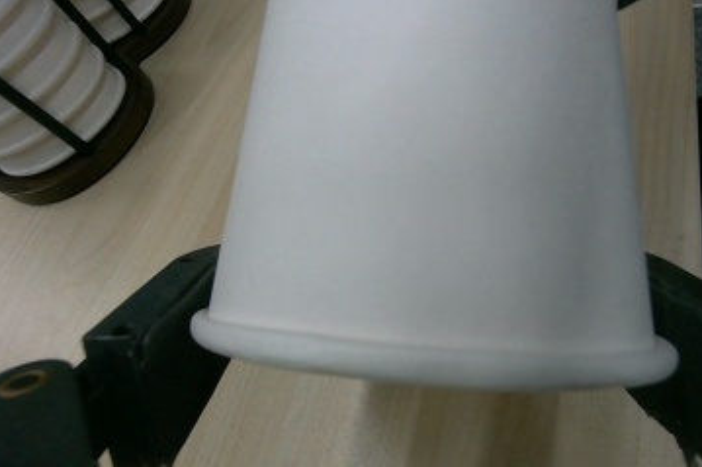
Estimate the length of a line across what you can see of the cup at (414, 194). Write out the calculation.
Real size: about 6.2 cm
Edges: (233, 194), (636, 194)
Apparent size = 636 - 233 = 403 px
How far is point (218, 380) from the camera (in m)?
0.08
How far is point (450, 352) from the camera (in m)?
0.05
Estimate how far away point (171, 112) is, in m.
0.24
